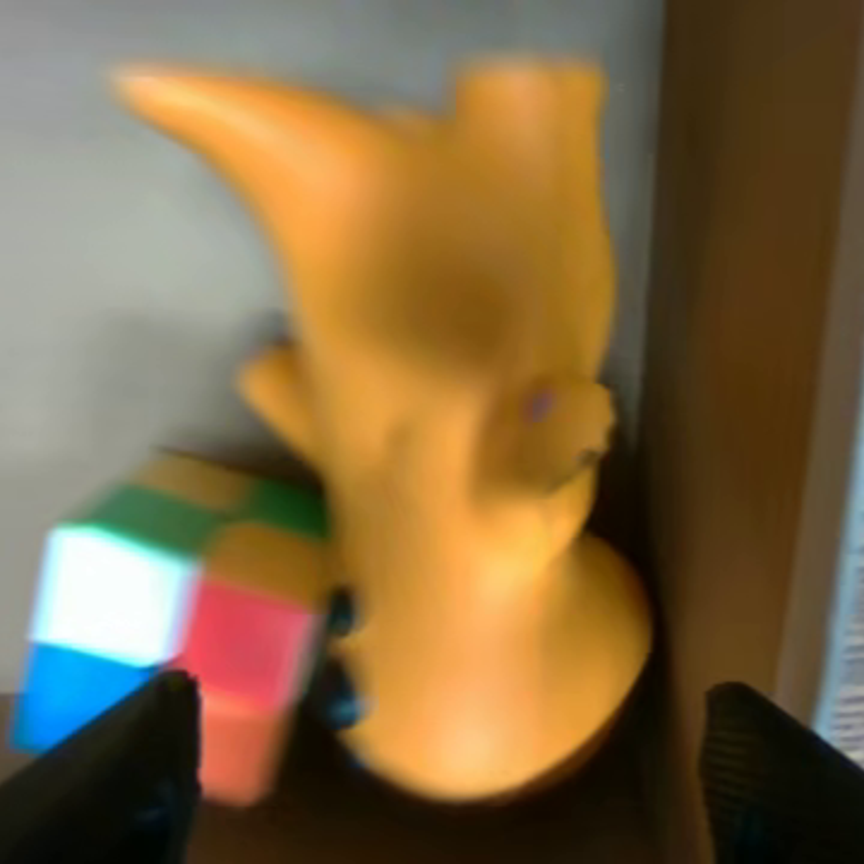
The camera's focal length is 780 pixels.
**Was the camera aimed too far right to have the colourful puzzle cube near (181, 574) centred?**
Yes

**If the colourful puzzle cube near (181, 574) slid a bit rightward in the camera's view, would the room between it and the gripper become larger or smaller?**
Smaller

